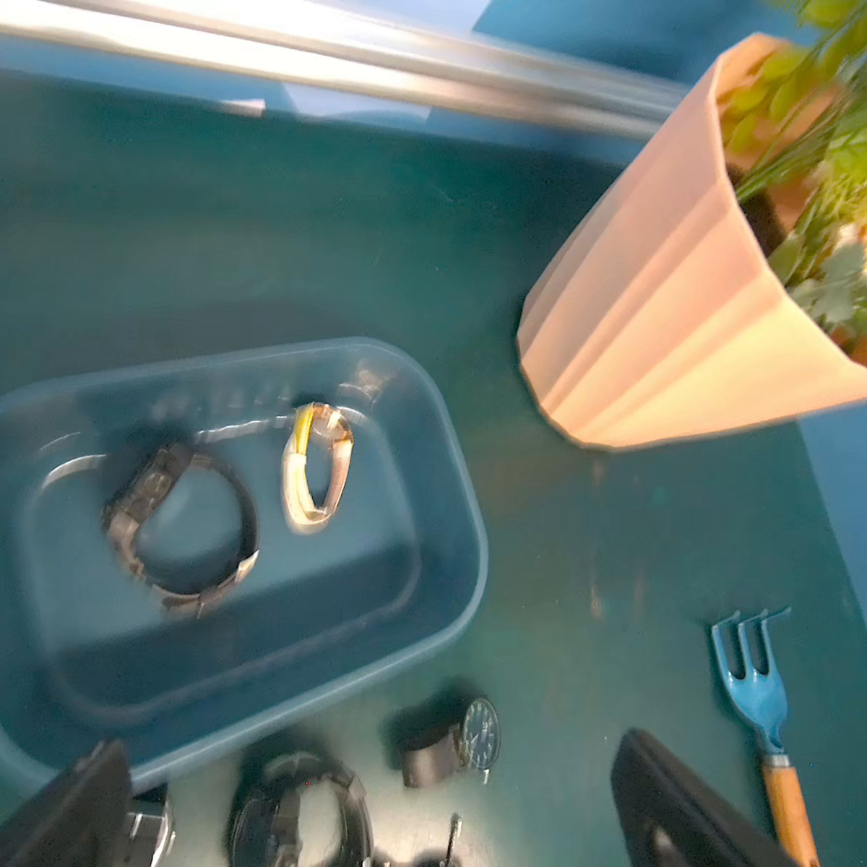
Prompt: If a detector's box slid from the watch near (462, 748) onto the peach flowerpot by mistake, did it slide right or left? Format: JSON
Response: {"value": "right"}

Prompt: Counting pixel rows from the top of the image, which of the peach flowerpot or the watch has the higher row index? Format: JSON
Response: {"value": "the watch"}

Prompt: From the camera's view, which side of the gripper is the peach flowerpot on, left or right? Format: JSON
Response: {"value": "right"}

